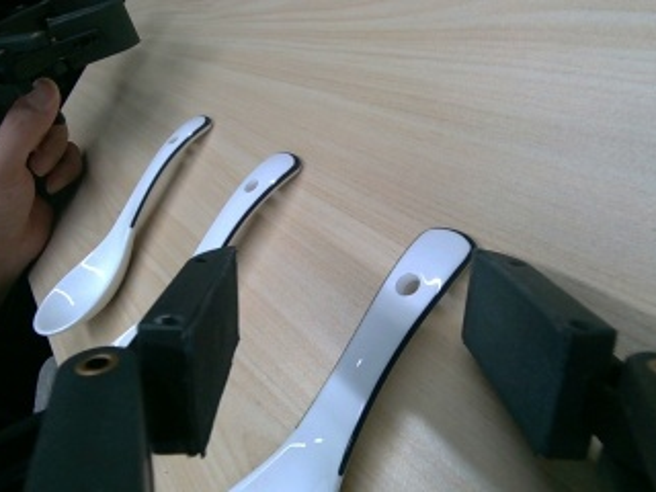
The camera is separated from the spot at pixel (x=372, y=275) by 13.7 cm.
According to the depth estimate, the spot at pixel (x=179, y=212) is 21.4 cm from the camera.
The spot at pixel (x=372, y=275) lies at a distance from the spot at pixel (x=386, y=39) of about 9.5 cm.
